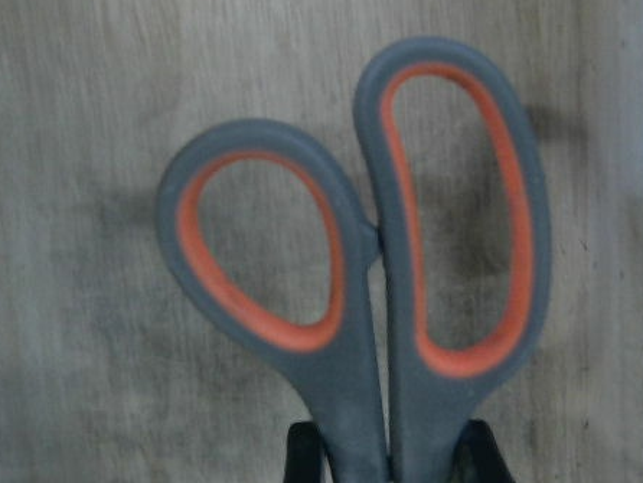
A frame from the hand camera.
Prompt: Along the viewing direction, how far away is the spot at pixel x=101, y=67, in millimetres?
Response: It's 171 millimetres away.

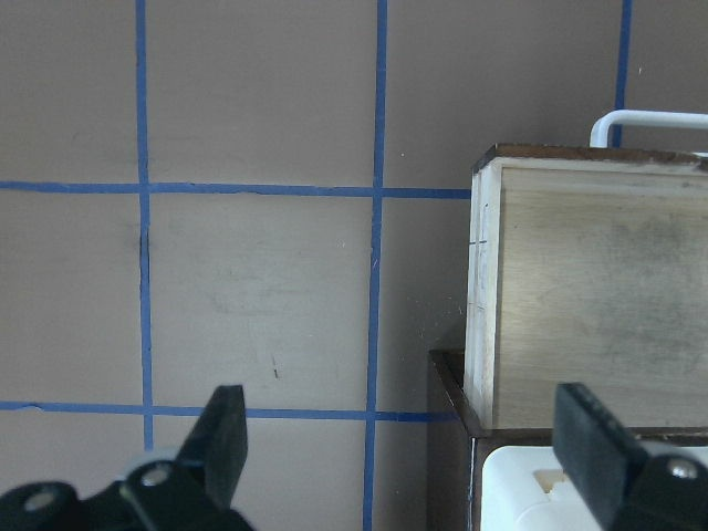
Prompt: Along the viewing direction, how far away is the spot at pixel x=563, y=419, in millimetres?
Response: It's 136 millimetres away.

